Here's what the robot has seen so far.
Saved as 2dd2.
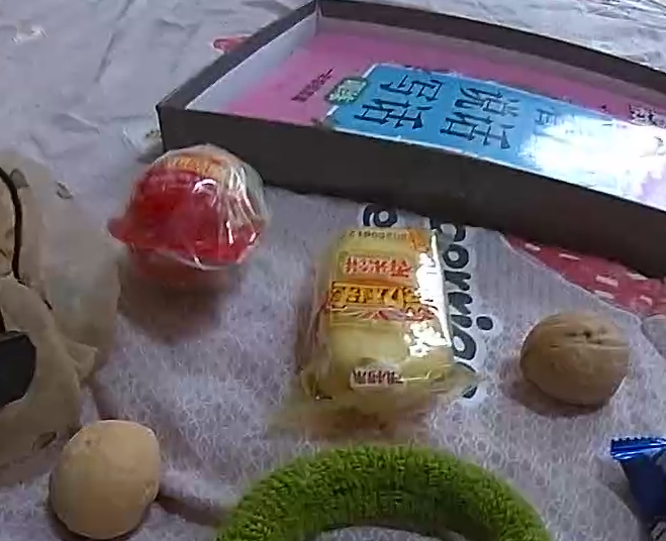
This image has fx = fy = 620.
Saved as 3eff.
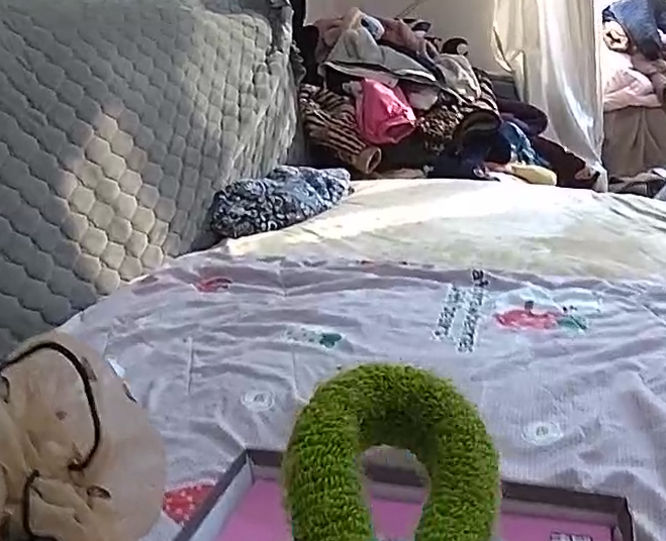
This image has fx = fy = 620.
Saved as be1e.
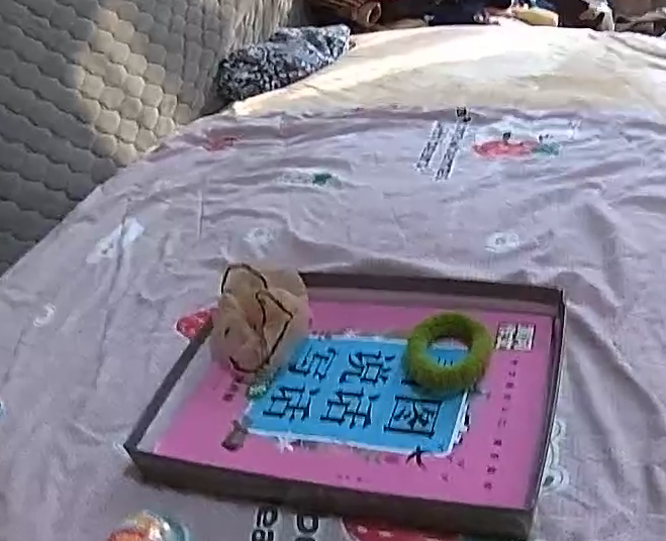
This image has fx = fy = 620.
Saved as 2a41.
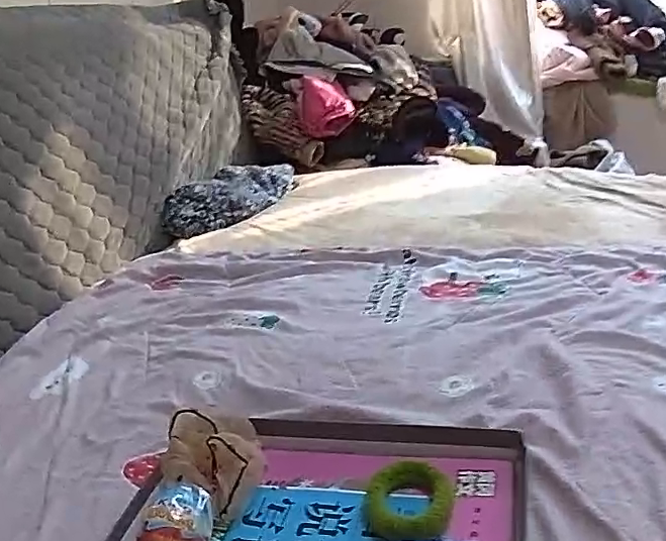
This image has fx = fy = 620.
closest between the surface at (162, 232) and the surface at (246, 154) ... the surface at (162, 232)
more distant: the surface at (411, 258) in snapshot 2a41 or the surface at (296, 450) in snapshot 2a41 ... the surface at (411, 258) in snapshot 2a41
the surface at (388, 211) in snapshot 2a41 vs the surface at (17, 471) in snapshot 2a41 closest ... the surface at (17, 471) in snapshot 2a41
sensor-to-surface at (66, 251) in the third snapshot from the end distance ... 0.958 metres
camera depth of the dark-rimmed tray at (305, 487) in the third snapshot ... 0.381 metres
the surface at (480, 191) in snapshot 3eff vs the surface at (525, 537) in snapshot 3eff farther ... the surface at (480, 191) in snapshot 3eff
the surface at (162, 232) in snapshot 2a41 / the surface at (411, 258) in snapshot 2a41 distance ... 0.667 metres
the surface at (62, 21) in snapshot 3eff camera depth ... 0.996 metres
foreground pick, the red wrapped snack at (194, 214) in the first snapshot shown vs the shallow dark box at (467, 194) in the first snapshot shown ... the red wrapped snack
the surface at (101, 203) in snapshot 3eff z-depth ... 1.046 metres
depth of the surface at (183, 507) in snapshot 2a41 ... 0.415 metres
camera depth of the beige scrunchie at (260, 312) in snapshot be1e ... 0.536 metres
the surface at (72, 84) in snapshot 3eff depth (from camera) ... 0.997 metres
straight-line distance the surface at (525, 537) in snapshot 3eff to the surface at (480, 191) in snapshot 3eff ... 1.223 metres
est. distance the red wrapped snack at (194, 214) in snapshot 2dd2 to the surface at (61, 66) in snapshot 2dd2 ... 0.318 metres
